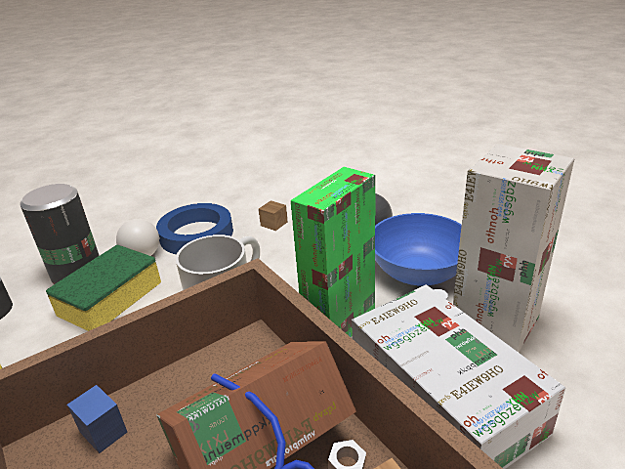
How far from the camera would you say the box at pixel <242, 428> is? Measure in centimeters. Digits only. 38.1
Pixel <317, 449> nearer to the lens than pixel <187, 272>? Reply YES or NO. YES.
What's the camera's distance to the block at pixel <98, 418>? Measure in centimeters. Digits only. 44.1
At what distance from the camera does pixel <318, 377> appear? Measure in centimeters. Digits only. 41.5
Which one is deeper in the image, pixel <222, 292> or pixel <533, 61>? pixel <533, 61>
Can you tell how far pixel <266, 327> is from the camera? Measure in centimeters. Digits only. 58.0
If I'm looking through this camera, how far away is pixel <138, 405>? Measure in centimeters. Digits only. 49.8
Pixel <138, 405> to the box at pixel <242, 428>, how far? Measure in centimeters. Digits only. 16.7
